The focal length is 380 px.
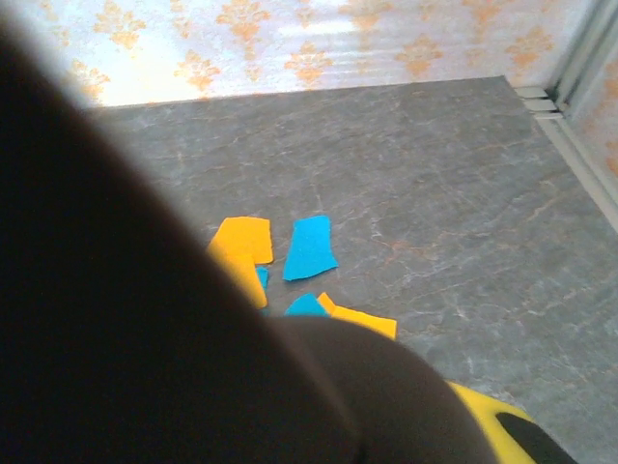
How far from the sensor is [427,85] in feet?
1.65

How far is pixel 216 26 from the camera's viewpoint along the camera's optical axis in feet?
1.44

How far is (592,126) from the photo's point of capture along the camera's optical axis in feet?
1.58

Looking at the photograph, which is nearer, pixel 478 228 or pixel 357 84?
pixel 478 228

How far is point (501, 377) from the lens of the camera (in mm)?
275

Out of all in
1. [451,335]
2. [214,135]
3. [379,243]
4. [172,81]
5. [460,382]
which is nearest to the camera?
[460,382]

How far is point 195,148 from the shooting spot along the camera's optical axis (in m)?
0.45

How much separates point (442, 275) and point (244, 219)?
193 millimetres

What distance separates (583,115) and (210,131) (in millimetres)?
487

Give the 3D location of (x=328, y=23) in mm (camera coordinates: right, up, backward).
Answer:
(19, 243, -445)

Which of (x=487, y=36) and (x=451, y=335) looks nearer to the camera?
(x=451, y=335)

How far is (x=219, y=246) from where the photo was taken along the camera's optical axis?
356mm

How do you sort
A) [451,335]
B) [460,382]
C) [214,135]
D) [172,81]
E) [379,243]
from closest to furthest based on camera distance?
1. [460,382]
2. [451,335]
3. [379,243]
4. [214,135]
5. [172,81]

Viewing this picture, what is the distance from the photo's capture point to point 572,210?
0.36m

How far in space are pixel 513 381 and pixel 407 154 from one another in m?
0.25

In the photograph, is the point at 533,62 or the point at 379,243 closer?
the point at 379,243

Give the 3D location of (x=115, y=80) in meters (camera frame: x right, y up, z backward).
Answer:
(-0.255, 0.191, -0.483)

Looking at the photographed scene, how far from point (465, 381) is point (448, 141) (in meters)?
0.27

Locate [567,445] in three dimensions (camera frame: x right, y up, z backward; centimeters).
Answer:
(16.8, -14.3, -24.7)

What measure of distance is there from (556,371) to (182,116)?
47.6cm

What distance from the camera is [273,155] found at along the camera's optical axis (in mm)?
432

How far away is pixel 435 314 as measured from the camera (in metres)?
0.31

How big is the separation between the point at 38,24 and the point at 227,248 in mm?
351
